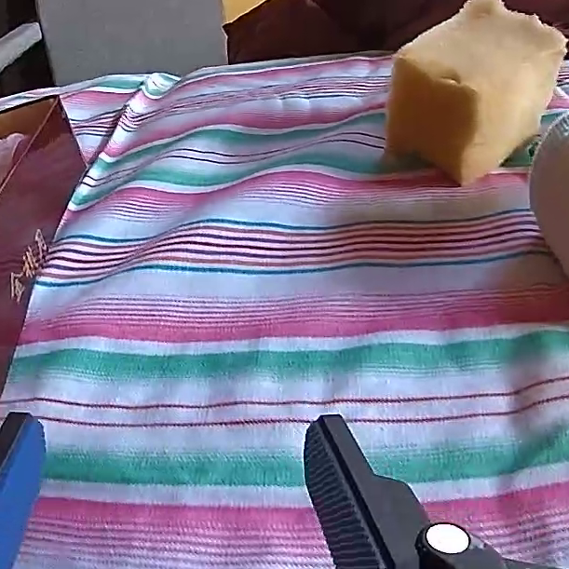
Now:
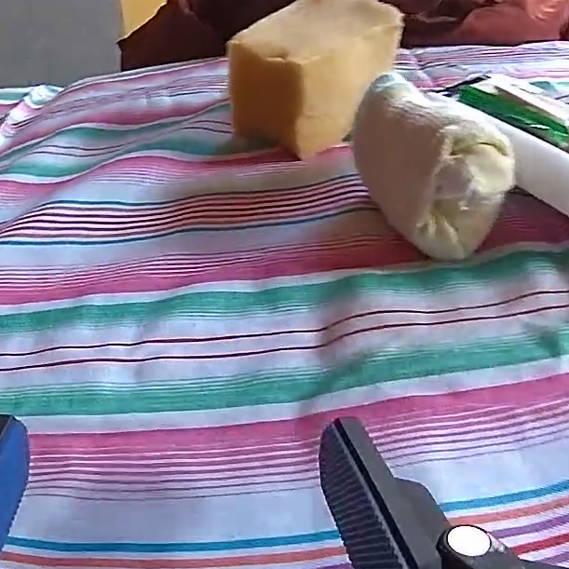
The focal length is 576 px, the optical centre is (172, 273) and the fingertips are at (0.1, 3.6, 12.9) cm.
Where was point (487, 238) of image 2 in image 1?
out of view
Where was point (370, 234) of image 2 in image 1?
[544, 282]
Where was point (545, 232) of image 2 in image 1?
out of view
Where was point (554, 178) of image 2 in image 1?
out of view
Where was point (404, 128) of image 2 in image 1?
out of view
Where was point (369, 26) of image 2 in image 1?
[534, 50]
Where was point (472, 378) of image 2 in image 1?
out of view
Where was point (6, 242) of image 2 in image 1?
[157, 266]
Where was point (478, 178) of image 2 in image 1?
out of view
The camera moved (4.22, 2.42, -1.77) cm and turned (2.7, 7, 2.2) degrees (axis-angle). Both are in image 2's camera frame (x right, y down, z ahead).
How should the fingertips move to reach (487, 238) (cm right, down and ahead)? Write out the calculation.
Same point in image 1: out of view, so can't triangulate
Depth by eye ≈ 20.8 cm
Right of the camera ≈ 12.8 cm
Down from the camera ≈ -1.4 cm
From the fingertips = (right, down, depth) - fingertips = (12.8, -1.4, 20.8) - (0.1, 3.6, 12.9) = (12.7, -5.0, 7.9) cm
Between the fingers? no
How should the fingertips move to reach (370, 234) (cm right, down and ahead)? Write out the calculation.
Same point in image 1: (544, 282)
Lens distortion: too large to triangulate
Depth by eye ≈ 22.9 cm
Right of the camera ≈ 8.2 cm
Down from the camera ≈ -1.6 cm
From the fingertips = (right, down, depth) - fingertips = (8.2, -1.6, 22.9) - (0.1, 3.6, 12.9) = (8.1, -5.2, 10.0) cm
Between the fingers? no
